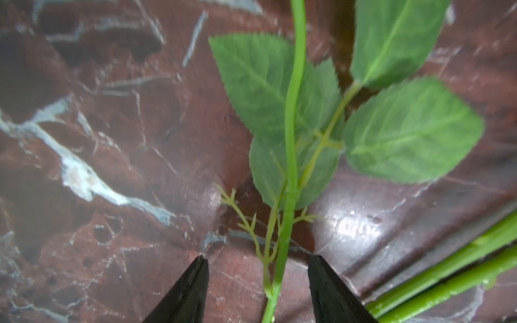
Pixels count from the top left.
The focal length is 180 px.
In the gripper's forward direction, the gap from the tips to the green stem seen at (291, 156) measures 0.01 m.
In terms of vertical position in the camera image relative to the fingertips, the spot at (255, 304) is further down.
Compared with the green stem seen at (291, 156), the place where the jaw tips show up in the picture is lower.
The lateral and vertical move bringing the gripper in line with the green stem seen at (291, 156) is 0.01 m right and 0.05 m up.
